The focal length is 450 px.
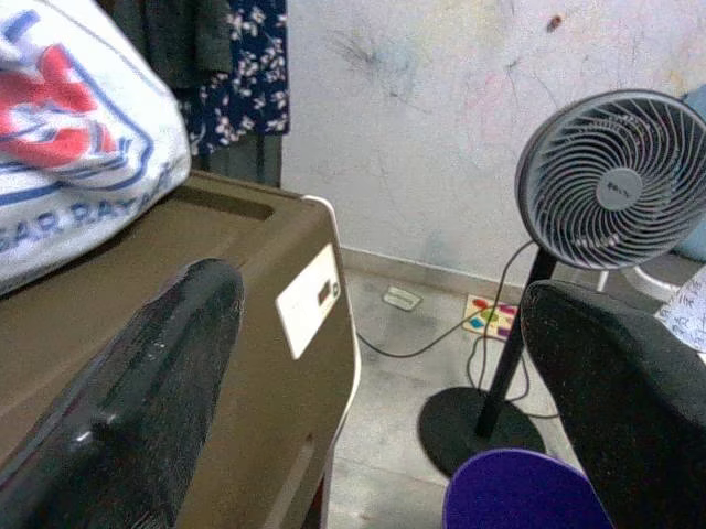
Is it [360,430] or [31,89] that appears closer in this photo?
[31,89]

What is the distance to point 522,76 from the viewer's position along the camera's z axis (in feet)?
3.986

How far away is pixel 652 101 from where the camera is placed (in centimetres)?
58.9

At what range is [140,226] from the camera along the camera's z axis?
1.155ft

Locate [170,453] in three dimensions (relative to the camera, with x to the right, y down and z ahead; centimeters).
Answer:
(-2.7, 2.8, 6.7)

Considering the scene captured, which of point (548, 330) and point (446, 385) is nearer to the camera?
point (548, 330)

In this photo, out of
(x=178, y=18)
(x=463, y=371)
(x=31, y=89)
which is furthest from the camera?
(x=463, y=371)

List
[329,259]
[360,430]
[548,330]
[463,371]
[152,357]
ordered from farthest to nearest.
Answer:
1. [463,371]
2. [360,430]
3. [329,259]
4. [548,330]
5. [152,357]

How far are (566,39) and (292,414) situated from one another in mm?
1238

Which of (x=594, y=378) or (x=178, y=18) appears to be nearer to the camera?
(x=594, y=378)

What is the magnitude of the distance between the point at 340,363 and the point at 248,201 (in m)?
0.166

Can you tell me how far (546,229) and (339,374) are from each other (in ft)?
1.394

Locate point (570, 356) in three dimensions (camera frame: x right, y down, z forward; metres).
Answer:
(0.040, 0.017, 0.083)

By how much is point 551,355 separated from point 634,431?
2.6 centimetres

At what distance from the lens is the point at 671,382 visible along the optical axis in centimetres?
6.1

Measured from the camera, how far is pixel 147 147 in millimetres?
320

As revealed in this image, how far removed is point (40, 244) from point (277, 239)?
0.143m

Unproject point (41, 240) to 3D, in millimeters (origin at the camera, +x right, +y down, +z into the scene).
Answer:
(-183, -14, 261)

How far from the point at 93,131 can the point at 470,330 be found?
1.244 metres

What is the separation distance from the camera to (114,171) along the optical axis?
11.02 inches

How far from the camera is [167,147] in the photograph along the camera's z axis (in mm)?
347

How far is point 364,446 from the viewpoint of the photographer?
3.223 ft

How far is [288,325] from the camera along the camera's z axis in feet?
1.040
